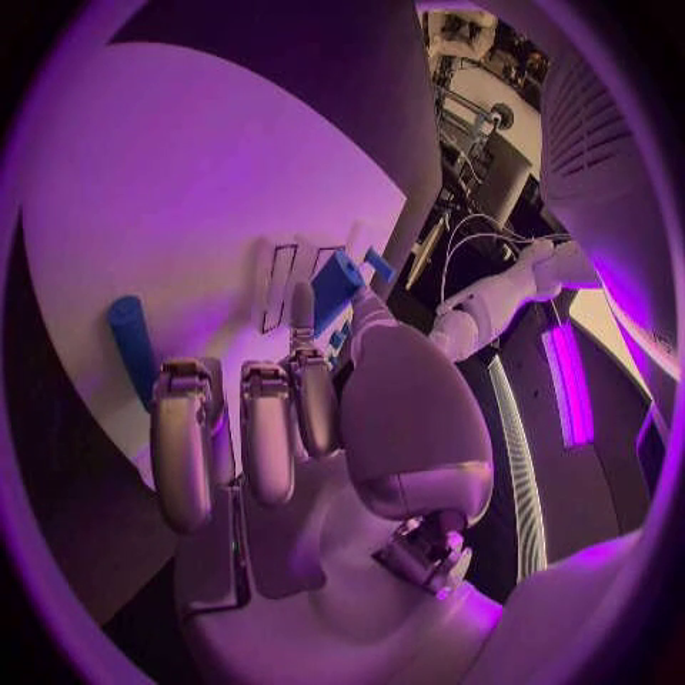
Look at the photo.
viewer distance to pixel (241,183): 75 mm.
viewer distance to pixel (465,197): 533 mm.
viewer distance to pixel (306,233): 136 mm.
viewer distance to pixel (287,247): 110 mm.
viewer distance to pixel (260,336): 154 mm.
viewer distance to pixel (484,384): 2155 mm.
